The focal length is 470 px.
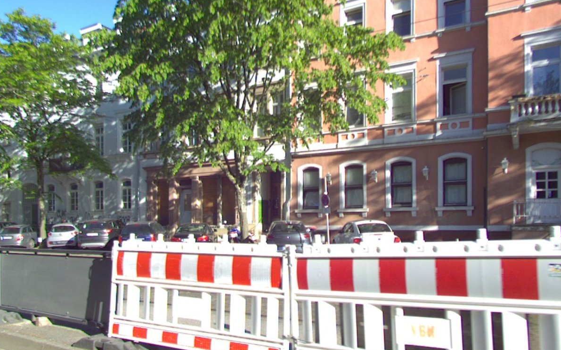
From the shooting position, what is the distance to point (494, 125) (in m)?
19.0

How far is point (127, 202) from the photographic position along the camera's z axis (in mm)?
30300

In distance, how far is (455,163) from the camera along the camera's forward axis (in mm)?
20651

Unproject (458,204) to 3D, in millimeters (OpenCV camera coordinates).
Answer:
(7557, 1245, 20308)

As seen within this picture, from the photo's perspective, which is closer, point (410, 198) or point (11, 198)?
point (410, 198)

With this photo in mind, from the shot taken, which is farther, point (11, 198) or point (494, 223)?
point (11, 198)

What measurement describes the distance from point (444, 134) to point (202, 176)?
44.2ft

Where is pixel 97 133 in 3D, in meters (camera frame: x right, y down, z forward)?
(-12.73, -2.75, 32.51)

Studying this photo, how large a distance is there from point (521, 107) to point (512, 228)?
441 centimetres

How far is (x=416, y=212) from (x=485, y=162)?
11.2ft

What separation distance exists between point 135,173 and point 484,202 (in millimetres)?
20417

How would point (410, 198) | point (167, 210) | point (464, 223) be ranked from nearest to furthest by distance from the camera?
point (464, 223) < point (410, 198) < point (167, 210)

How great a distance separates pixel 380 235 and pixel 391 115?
7781mm

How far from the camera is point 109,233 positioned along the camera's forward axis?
22951mm

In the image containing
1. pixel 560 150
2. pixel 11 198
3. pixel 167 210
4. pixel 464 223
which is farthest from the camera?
pixel 11 198

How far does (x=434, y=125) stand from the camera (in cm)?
2088

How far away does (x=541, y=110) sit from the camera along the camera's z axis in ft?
57.6

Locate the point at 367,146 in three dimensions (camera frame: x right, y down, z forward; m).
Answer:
(4.02, -1.26, 22.17)

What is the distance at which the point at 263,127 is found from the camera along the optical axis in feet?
71.1

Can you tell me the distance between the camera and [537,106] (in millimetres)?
17652

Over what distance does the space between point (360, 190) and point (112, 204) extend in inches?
668

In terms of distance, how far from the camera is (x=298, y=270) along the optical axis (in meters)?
15.3
